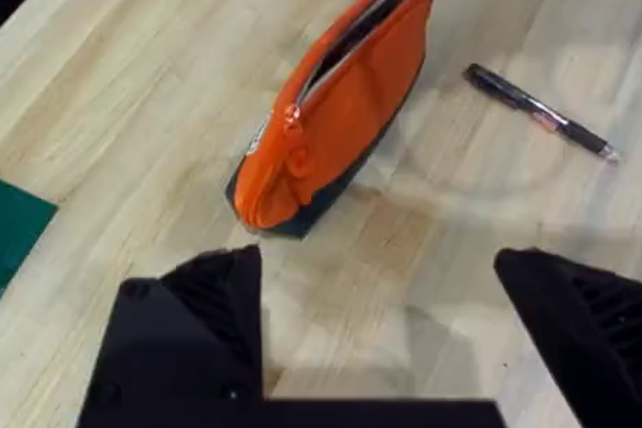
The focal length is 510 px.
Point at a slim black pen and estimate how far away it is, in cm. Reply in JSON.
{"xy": [483, 79], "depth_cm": 44.4}
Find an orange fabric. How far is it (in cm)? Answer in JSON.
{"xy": [314, 140], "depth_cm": 34.5}
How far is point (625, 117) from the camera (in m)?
0.432
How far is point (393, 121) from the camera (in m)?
0.444
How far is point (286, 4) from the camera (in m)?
0.498
